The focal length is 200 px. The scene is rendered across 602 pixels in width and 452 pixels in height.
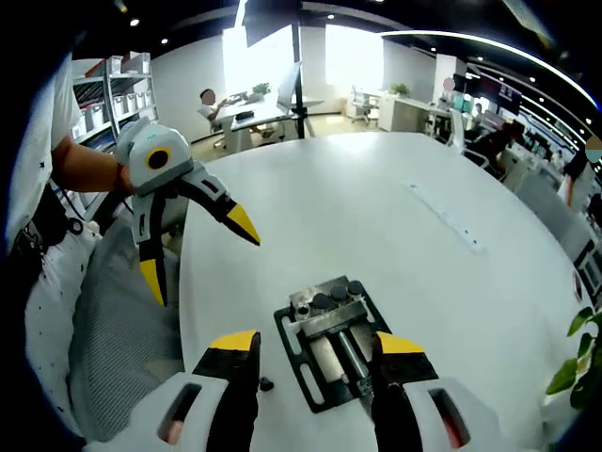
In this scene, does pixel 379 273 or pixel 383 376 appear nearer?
pixel 383 376

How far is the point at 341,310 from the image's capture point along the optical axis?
22.2 cm

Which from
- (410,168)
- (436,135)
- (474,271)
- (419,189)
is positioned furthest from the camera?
(436,135)

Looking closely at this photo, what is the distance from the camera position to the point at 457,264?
0.302 metres

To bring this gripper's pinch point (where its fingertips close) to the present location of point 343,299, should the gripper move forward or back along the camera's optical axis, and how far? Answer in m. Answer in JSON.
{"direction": "forward", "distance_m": 0.104}

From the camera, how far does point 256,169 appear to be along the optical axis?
0.575 metres

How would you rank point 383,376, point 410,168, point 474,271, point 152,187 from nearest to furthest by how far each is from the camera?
point 383,376
point 152,187
point 474,271
point 410,168

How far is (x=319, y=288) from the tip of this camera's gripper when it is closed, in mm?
120

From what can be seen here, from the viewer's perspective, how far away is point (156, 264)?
15.8cm

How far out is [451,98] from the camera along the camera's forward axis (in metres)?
1.986

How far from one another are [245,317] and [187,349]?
0.109m

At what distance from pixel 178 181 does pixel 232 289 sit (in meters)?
0.185

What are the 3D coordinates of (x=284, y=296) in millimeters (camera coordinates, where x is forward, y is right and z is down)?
(288, -37, 86)

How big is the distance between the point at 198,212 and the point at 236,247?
18.4 centimetres

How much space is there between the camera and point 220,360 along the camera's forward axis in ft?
0.227

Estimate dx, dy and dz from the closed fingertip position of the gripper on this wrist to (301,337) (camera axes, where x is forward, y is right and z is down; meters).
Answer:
(0.111, -0.014, 0.066)

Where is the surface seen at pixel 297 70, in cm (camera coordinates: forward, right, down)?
(61.1, -4.8, -69.7)

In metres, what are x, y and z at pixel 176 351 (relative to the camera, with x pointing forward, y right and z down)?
(0.231, -0.213, 0.182)

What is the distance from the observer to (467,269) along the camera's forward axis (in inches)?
11.45

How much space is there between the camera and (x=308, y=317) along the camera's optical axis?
0.218 meters

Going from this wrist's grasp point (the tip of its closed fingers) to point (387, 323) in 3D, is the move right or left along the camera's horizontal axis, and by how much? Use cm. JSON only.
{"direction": "right", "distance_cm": 10.4}

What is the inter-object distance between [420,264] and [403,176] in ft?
1.041

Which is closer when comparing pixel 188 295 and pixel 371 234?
pixel 188 295

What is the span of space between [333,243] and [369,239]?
67mm

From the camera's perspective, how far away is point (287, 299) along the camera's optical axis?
0.930 feet

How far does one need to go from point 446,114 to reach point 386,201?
3040mm
